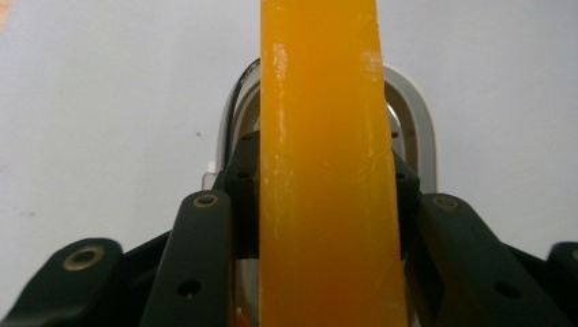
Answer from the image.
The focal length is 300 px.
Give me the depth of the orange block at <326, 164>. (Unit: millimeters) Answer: About 73 millimeters
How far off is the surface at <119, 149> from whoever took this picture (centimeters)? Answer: About 17.0 centimeters
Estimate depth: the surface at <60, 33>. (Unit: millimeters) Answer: About 180 millimeters
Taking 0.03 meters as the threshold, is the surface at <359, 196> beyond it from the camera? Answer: Yes
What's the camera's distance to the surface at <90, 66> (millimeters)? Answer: About 177 millimeters
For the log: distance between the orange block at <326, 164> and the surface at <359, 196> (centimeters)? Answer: About 1.1 centimeters
